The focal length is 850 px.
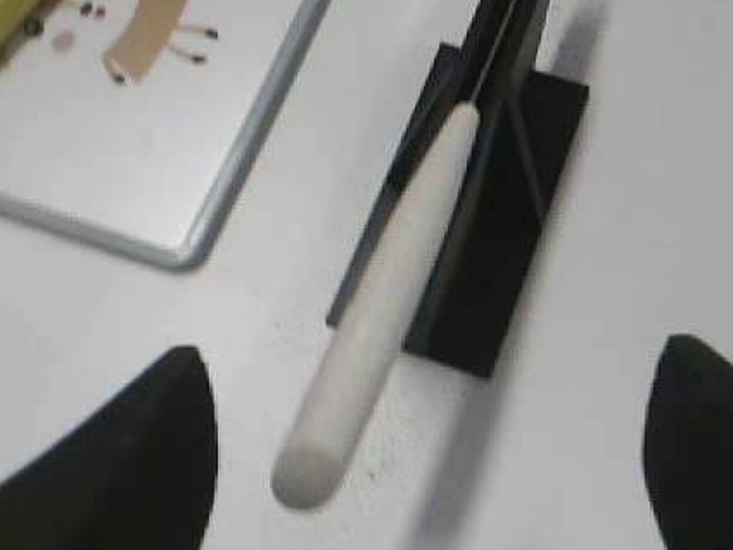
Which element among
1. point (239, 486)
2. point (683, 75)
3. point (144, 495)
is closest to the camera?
point (144, 495)

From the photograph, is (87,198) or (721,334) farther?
(87,198)

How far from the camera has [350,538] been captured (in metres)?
0.366

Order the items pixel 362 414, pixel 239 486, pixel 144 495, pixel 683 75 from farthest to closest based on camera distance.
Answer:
pixel 683 75 → pixel 239 486 → pixel 362 414 → pixel 144 495

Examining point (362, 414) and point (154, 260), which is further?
point (154, 260)

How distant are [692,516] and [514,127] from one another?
0.736 ft

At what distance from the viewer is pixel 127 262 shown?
40.6 centimetres

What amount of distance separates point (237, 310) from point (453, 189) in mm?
167

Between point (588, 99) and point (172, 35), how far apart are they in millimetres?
212

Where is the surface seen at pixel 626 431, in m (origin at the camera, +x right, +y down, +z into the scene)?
(0.114, 0.069, 0.369)

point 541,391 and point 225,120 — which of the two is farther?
point 225,120

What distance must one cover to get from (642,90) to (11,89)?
1.021 feet

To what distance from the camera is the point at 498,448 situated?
371 mm

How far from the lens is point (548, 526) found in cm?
36.1

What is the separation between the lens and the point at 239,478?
375mm

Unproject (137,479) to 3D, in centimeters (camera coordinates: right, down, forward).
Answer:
(-2.4, 2.1, 9.4)

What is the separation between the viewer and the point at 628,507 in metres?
0.361

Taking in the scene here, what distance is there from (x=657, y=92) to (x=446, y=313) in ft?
0.513

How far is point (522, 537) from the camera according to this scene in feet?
1.184

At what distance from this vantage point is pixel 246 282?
15.76 inches

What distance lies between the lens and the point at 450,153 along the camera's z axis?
258 millimetres

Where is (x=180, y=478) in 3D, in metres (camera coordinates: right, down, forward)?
(-0.022, 0.024, 0.105)
